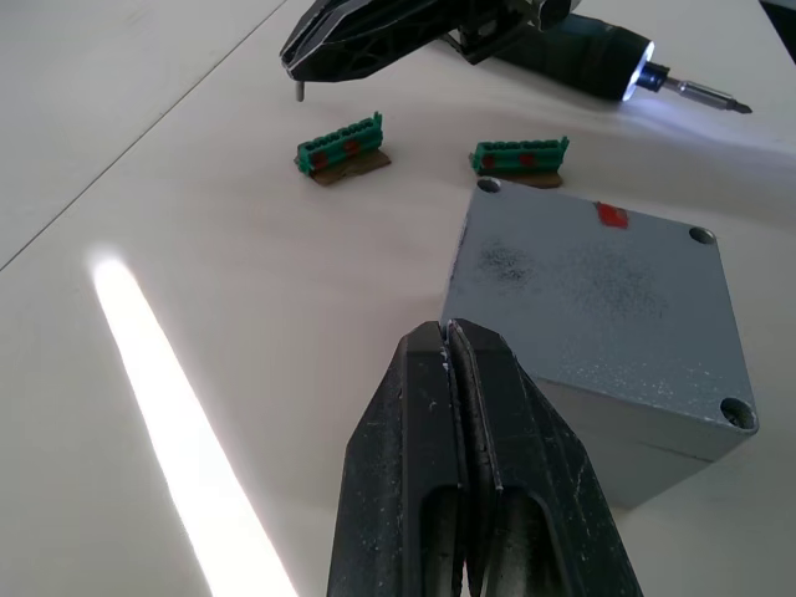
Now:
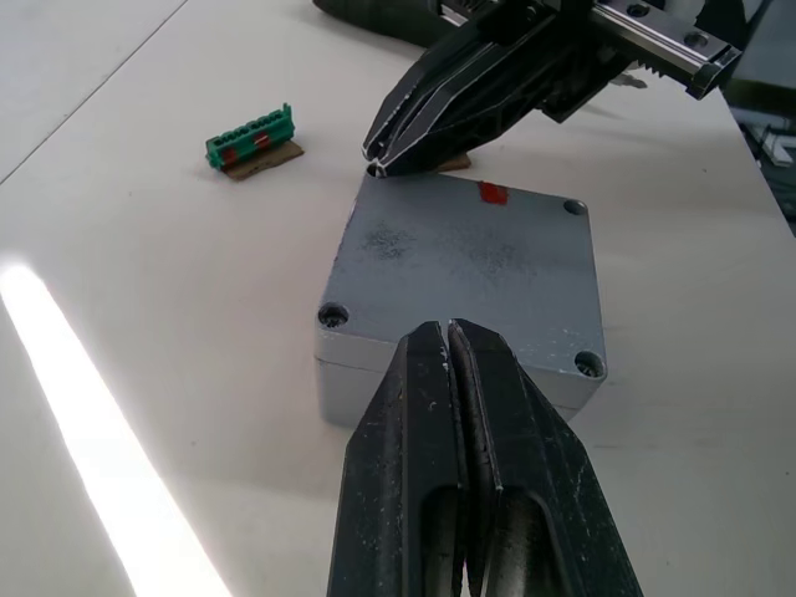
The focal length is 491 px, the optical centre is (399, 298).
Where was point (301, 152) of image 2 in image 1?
[388, 161]
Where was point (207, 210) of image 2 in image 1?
[294, 216]
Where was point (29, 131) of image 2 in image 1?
[127, 127]
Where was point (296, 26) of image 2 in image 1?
hidden
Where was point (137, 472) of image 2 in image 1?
[221, 483]
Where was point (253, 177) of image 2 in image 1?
[341, 184]
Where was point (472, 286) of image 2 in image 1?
[596, 320]
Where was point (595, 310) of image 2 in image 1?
[734, 357]
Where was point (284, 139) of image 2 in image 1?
[372, 148]
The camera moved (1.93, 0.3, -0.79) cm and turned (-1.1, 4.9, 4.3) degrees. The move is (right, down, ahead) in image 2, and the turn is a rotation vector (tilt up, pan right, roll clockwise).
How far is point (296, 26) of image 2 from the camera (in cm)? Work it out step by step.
In image 1: hidden, so can't triangulate
Estimated depth ≈ 33.5 cm
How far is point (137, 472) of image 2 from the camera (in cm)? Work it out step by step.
In image 1: (221, 483)
Lens distortion: small
With the camera's turn undone = (221, 483) rotated by (1.1, -4.9, -4.3) degrees = (188, 493)
Shift in x = 188 - 137 = 51 px
Pixels from centre = 188 - 399 = -211 px
Depth = (focal length * move right - pixels from centre * move ahead) / shift = (491 * 1.93 - (-211) * (-0.79)) / 51 = (947.63 - 166.69) / 51 = 780.94 / 51 = 15.3 cm
